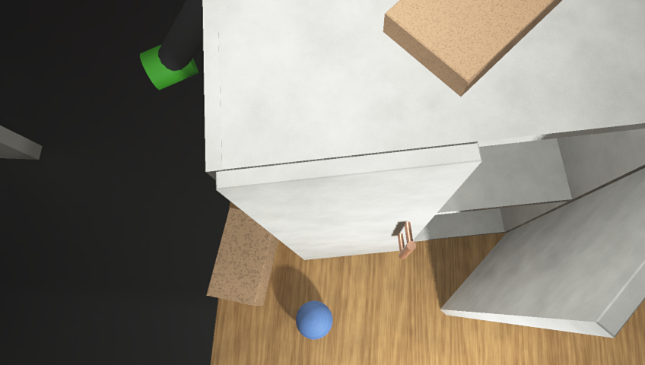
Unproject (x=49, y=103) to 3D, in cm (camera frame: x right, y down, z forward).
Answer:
(-121.8, -35.5, 195.5)

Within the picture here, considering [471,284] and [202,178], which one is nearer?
[471,284]

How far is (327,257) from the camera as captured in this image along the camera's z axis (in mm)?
850

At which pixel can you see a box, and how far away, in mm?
(243, 261), 792 mm

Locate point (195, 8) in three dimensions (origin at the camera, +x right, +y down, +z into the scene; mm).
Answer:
(-205, -280, 706)

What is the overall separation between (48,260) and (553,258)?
1.887 m

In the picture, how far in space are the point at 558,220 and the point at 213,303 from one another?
137.7 centimetres

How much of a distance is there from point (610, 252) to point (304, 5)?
315 mm

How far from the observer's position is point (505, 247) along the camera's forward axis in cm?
73.6

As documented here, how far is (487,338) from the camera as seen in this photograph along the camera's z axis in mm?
797

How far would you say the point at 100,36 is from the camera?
79.84 inches

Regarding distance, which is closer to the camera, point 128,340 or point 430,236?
point 430,236

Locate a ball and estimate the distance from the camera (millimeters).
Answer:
[314,319], 766 millimeters

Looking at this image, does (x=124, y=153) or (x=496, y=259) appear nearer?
(x=496, y=259)

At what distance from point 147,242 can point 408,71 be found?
5.378 feet

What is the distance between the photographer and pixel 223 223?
5.729 feet

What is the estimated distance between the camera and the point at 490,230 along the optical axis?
83.6 centimetres

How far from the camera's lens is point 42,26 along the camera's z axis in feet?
6.786

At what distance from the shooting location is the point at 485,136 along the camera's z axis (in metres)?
0.319
